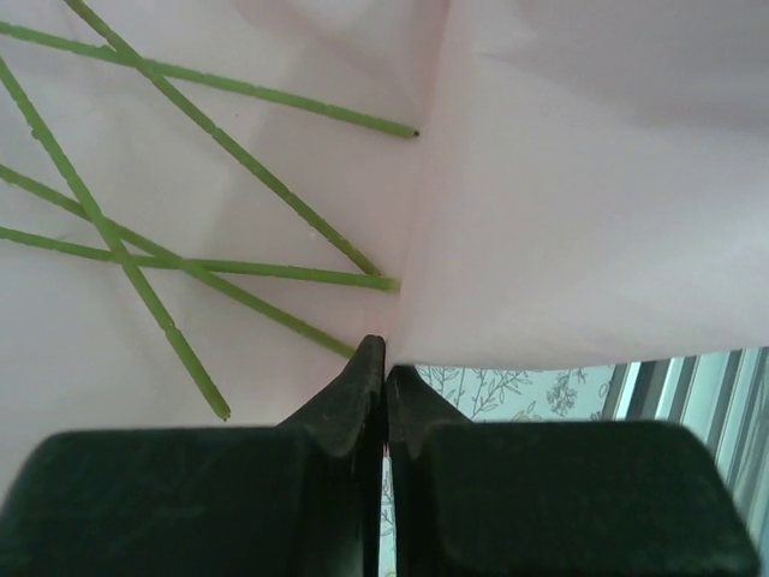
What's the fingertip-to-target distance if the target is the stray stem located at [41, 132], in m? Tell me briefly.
That's about 0.202 metres.
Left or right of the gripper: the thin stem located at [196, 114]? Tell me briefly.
Left, that's it.
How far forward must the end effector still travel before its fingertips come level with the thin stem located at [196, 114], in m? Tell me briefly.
0.138 metres more.
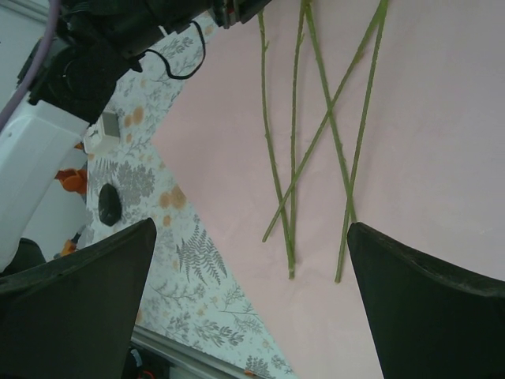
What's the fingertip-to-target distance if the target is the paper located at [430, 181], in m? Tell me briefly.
That's about 0.245 metres.
